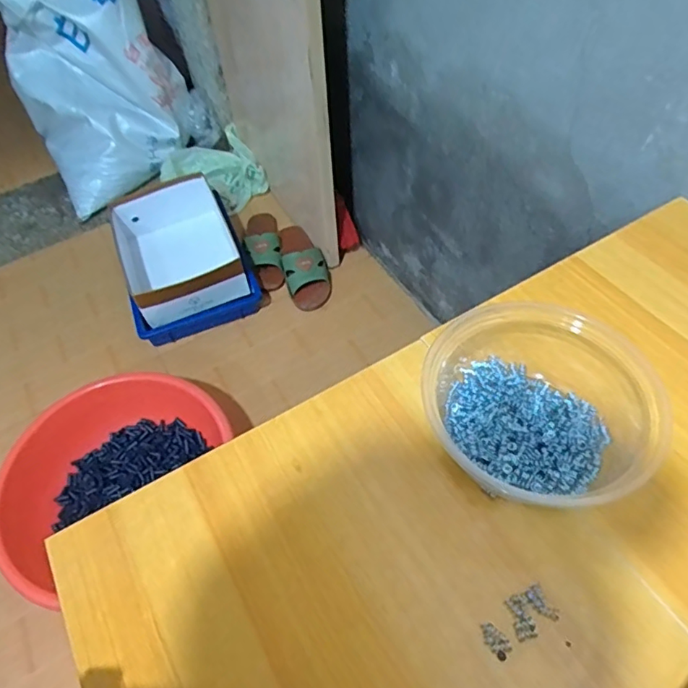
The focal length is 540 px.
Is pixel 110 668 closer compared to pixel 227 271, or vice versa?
pixel 110 668

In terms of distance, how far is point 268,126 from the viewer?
3.911ft

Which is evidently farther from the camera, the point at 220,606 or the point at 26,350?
the point at 26,350

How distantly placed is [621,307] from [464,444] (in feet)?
0.646

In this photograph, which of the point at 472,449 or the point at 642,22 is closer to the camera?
the point at 472,449

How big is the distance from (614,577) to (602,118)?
433 millimetres

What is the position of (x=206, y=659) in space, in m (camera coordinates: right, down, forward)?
(-0.077, 0.174, 0.297)

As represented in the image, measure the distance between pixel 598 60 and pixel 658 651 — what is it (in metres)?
0.492

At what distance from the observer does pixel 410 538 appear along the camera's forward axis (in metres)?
0.339

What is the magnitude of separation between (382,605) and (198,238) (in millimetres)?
1012

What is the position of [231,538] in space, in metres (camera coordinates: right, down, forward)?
(-0.071, 0.121, 0.335)

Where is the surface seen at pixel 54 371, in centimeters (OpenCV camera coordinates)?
(-54.2, 5.2, 97.2)

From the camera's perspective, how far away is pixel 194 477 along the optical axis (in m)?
0.358

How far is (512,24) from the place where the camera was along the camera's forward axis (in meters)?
0.577

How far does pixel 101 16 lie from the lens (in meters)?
1.043

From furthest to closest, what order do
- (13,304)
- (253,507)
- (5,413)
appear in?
(13,304)
(5,413)
(253,507)

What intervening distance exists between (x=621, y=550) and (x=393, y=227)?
77.3cm

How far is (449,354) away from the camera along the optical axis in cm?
39.4

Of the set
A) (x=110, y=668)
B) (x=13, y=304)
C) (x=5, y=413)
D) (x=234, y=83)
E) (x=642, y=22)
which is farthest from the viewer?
(x=234, y=83)

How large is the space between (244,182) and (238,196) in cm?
3.6

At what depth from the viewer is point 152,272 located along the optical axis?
3.831ft

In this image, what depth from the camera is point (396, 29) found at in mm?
736

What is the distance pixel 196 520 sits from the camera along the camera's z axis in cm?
34.1
